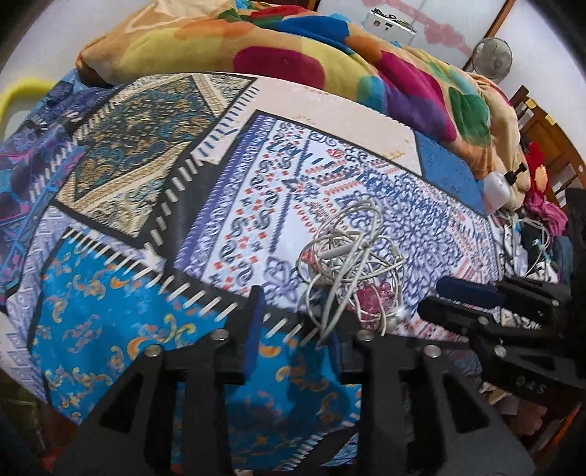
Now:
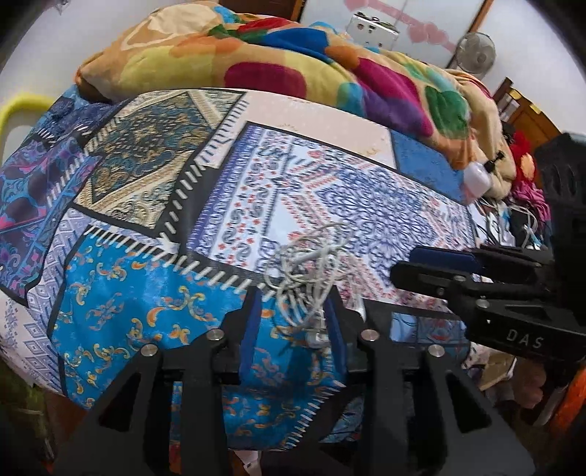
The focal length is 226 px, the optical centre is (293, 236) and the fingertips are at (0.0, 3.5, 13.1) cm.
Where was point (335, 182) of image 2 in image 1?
[357, 188]
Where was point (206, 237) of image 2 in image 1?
[199, 253]
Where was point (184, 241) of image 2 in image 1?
[172, 257]
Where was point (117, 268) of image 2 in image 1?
[96, 282]
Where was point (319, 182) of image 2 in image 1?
[340, 187]
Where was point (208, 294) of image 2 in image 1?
[199, 326]
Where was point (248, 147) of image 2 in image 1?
[256, 140]
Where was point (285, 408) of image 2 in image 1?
[285, 438]
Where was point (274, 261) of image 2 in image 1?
[282, 286]
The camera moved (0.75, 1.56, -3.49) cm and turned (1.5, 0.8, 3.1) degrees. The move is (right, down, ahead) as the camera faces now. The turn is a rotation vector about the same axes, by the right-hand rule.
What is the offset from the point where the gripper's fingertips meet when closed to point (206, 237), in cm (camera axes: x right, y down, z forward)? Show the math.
In image 1: (199, 253)
Lens distortion: small
Corrected for the turn = (199, 253) rotated by (-1.5, -0.8, -3.1) degrees = (196, 264)
Shift in y = 264 - 237 = 27 px
Pixels from centre = 264 - 236 = 28 px
Depth = (focal length * move down - pixels from centre * move ahead) / shift = (226 * 1.56 - 28 * (-3.49)) / 27 = (352.56 - (-97.72)) / 27 = 450.28 / 27 = 16.7 cm
Right of the camera: about -6.8 cm
Down from the camera: about 0.1 cm
Offset = (right, down, depth) - fingertips = (-6.8, 0.1, 16.7) - (0.0, 3.5, 13.1) = (-6.8, -3.4, 3.6) cm
Between the fingers? no
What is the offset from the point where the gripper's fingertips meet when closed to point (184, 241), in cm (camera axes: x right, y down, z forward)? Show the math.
In image 1: (172, 257)
Lens distortion: noticeable, but triangulation still works here
Corrected for the turn = (172, 257) rotated by (-1.5, -0.8, -3.1) degrees = (169, 270)
Shift in y = 270 - 241 = 29 px
Pixels from centre = 270 - 236 = 34 px
Depth = (focal length * move down - pixels from centre * move ahead) / shift = (226 * 1.56 - 34 * (-3.49)) / 29 = (352.56 - (-118.66)) / 29 = 471.22 / 29 = 16.2 cm
Right of the camera: about -8.5 cm
Down from the camera: about 0.4 cm
Offset = (right, down, depth) - fingertips = (-8.5, 0.4, 16.2) - (0.0, 3.5, 13.1) = (-8.5, -3.1, 3.1) cm
Between the fingers? no
